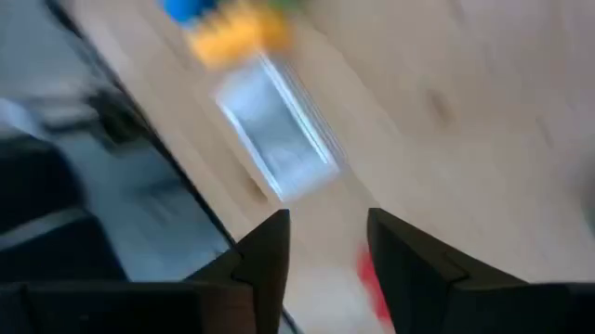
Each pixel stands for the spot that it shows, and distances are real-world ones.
Pixel (191, 99) and pixel (398, 288) are 10.6 inches apart.
Measured from the camera, the closer of pixel (398, 288) and pixel (206, 171) is pixel (398, 288).
The straight-line distance between pixel (414, 179) and pixel (226, 160) is 7.1 inches.
The Euclidean distance from pixel (581, 90) to pixel (206, 171) measures 11.7 inches.
For pixel (226, 160) versus pixel (414, 179), the deeper object is pixel (226, 160).
In this photo, of pixel (581, 90) and pixel (191, 99), the more distant one is pixel (191, 99).
Relative to the camera, pixel (539, 205) sits at a depth of 6.1 inches.
